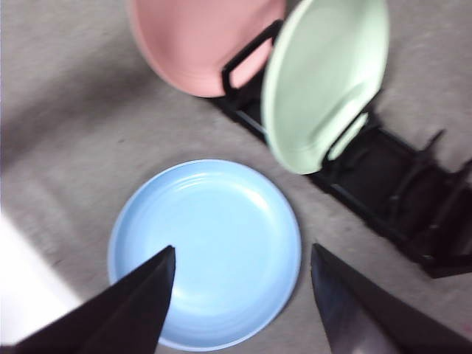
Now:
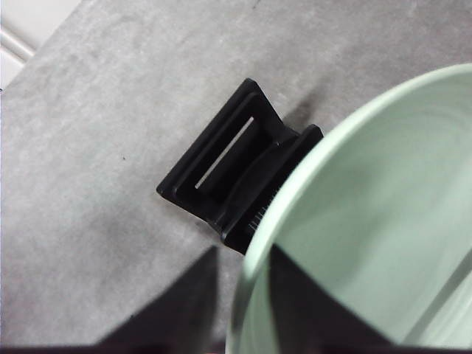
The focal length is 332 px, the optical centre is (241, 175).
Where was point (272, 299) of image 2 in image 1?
on the gripper
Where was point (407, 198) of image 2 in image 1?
[329, 44]
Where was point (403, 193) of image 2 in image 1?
[329, 41]
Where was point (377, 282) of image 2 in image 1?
[310, 86]
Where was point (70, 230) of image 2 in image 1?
[54, 81]
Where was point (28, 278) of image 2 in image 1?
[6, 115]
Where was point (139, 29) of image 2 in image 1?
out of view
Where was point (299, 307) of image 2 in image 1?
on the gripper
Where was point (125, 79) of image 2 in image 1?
out of view
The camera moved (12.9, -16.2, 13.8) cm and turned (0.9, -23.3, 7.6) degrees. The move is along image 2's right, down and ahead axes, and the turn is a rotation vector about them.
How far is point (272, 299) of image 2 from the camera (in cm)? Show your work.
In image 1: it moves with the camera, so can't triangulate
Depth by eye ≈ 10.7 cm
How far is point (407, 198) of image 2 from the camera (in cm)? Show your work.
In image 1: (329, 44)
Lens distortion: small
Without the rotation = (329, 44) rotated by (-0.9, 23.3, -7.6) degrees = (476, 0)
Parallax in y = 0 − 198 = -198 px
Pixels from centre = 0 − 175 = -175 px
Depth = (focal length × move down − pixels from centre × move ahead) ÷ parallax = (332 × (-16.2) − (-175) × 13.8) ÷ (-198) = (-5378.4 − (-2415)) ÷ (-198) = -2963.4 ÷ (-198) = 15.0 cm
